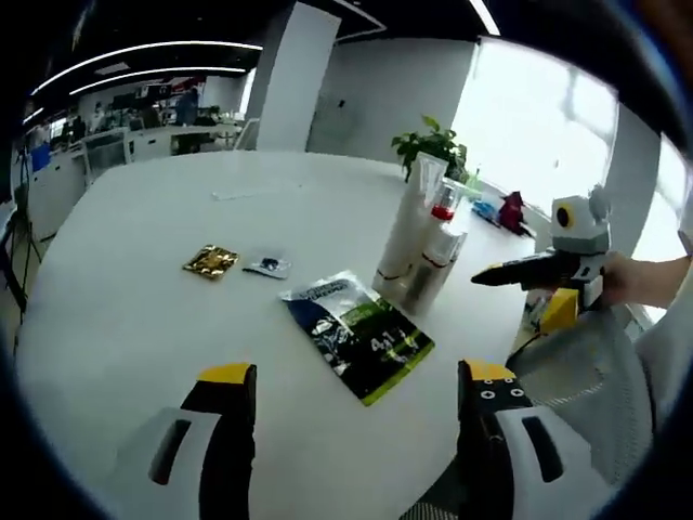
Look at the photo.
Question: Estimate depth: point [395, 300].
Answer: 0.297 metres or so.

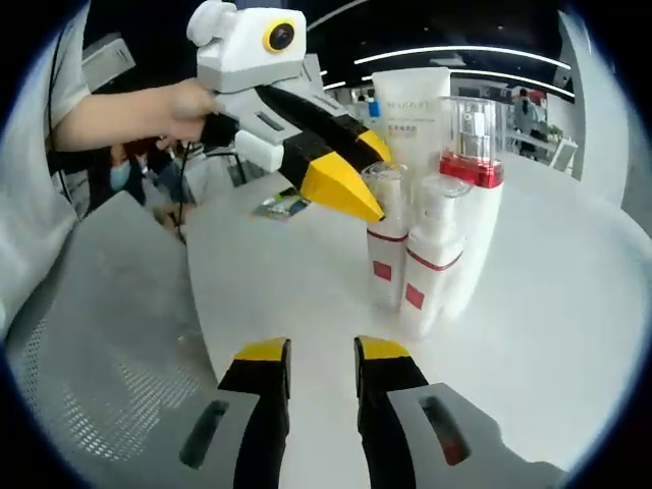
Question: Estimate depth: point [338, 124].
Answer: 0.133 metres or so.

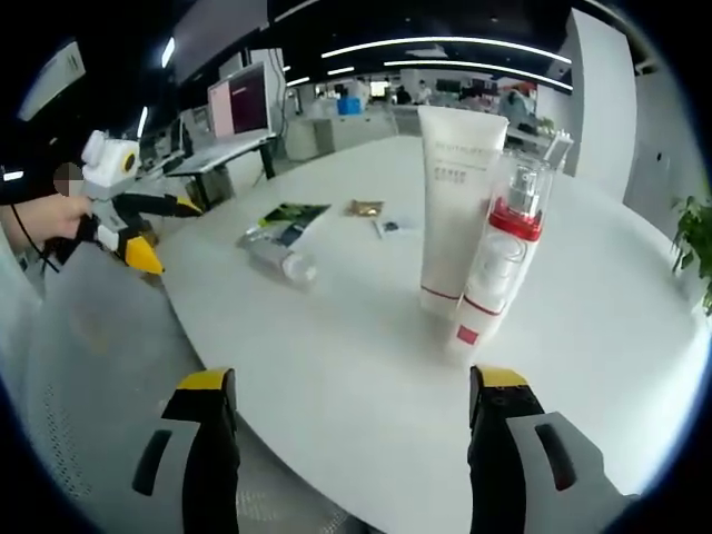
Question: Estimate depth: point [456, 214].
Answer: 0.155 metres or so.

